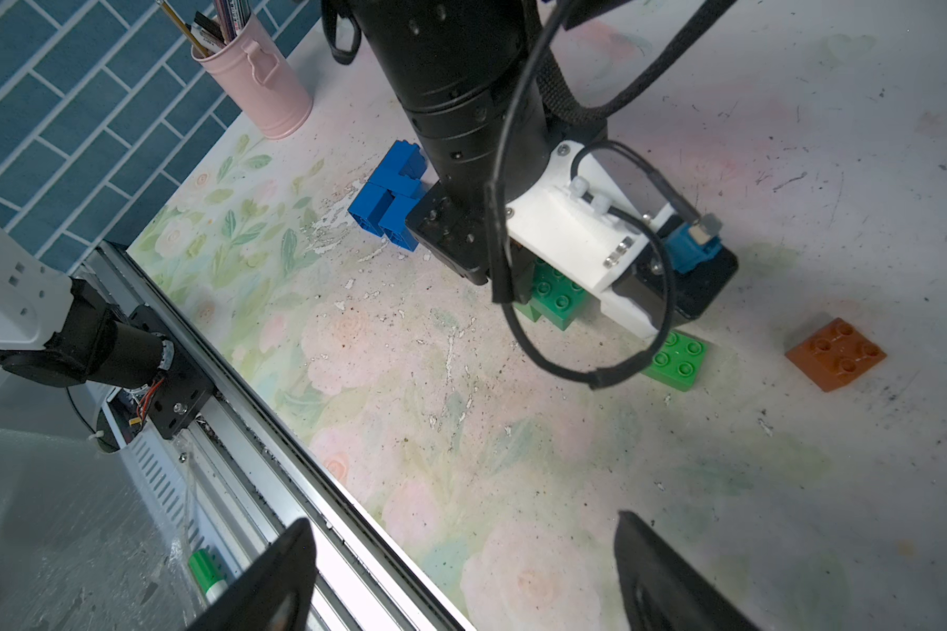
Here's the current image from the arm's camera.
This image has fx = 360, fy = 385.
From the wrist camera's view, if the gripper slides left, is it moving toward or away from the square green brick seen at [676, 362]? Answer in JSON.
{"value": "away from"}
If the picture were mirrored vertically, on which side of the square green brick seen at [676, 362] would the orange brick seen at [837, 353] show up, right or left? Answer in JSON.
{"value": "right"}
